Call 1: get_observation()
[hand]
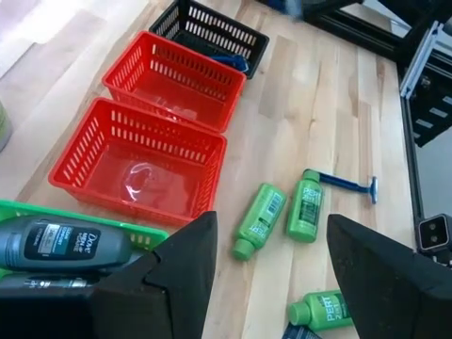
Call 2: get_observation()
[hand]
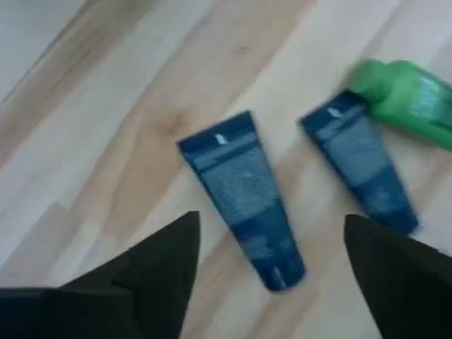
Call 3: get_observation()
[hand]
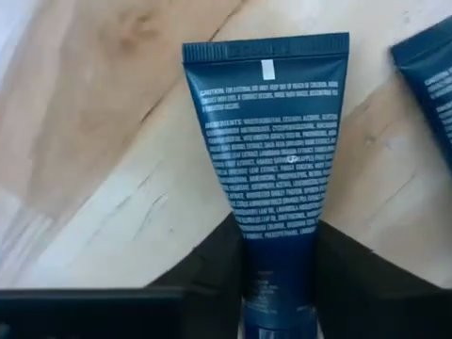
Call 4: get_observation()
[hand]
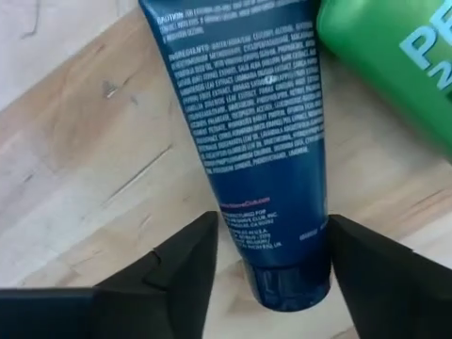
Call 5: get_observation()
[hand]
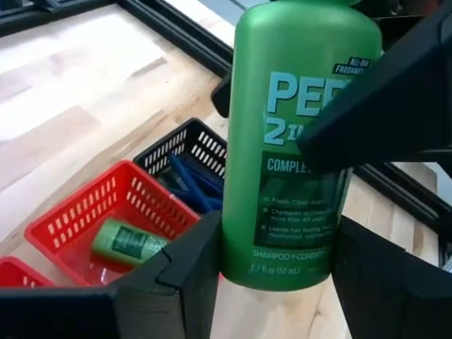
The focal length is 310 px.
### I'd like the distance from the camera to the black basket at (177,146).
391 mm

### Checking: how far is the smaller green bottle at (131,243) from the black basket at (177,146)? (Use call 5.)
139 mm

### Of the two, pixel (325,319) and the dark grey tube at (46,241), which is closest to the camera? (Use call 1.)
the dark grey tube at (46,241)

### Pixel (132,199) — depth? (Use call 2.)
172 mm

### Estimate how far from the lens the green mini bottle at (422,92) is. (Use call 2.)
176 mm

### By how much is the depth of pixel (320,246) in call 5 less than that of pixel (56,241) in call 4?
27 mm

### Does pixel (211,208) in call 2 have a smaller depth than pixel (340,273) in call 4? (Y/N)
N

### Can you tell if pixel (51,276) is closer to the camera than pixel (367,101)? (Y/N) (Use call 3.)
N

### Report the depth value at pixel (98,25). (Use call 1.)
474 mm

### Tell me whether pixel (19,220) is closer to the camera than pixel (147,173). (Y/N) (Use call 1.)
Y

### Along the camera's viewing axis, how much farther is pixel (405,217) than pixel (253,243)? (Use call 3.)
31 mm

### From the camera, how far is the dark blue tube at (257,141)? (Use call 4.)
79 mm

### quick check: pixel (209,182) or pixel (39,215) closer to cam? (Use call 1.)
pixel (39,215)

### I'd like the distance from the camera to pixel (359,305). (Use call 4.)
80 mm

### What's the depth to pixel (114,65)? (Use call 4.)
88 mm

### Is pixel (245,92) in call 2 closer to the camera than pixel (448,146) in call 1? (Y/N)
Y

